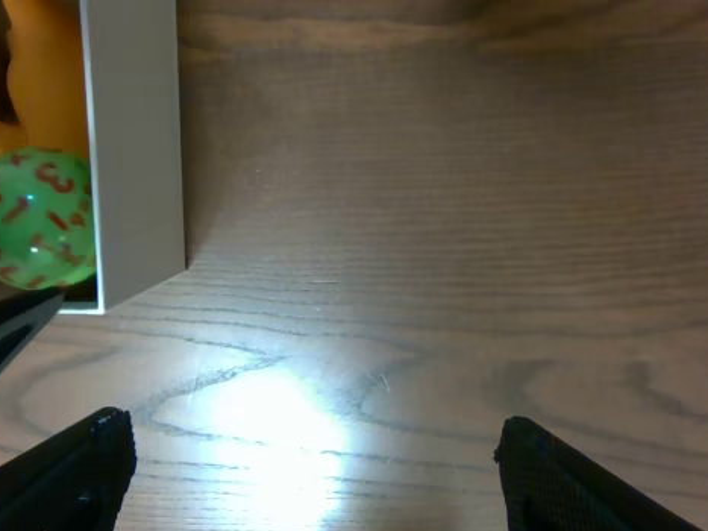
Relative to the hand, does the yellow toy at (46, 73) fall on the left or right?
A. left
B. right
A. left

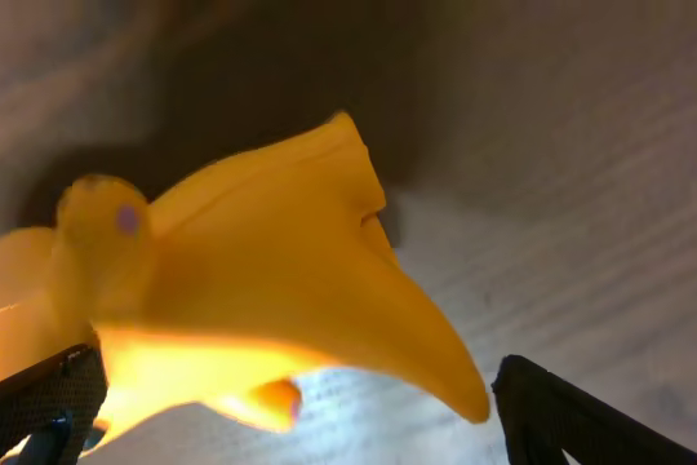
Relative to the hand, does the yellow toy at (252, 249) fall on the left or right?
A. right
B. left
B. left

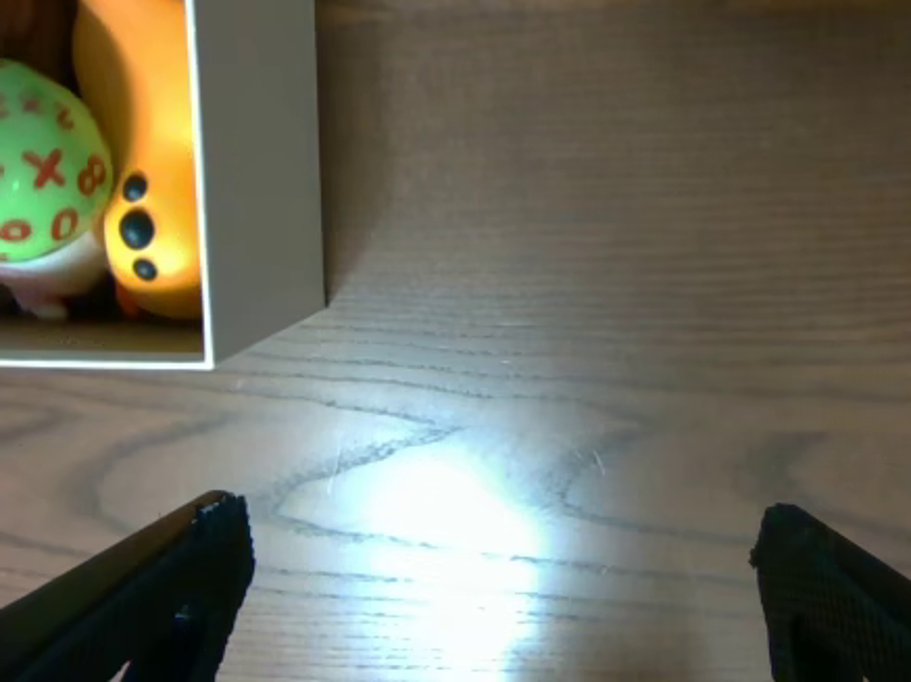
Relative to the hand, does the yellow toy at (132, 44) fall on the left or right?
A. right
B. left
B. left

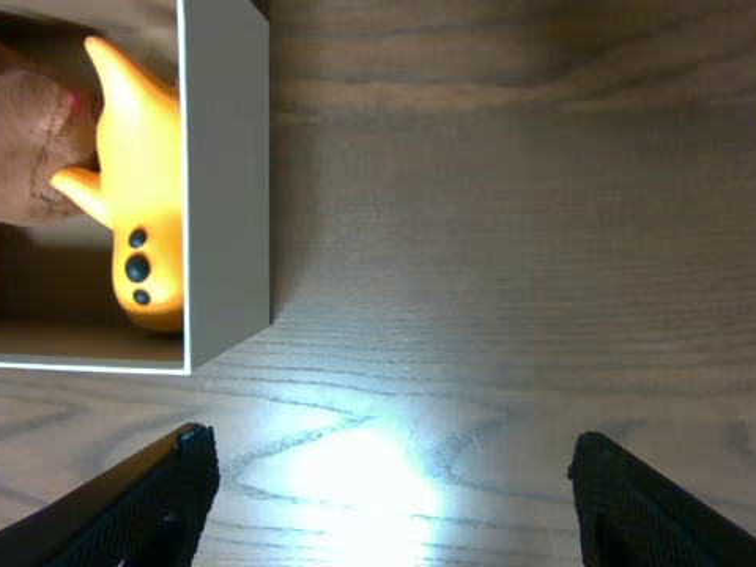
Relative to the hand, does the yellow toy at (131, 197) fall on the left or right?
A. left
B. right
A. left

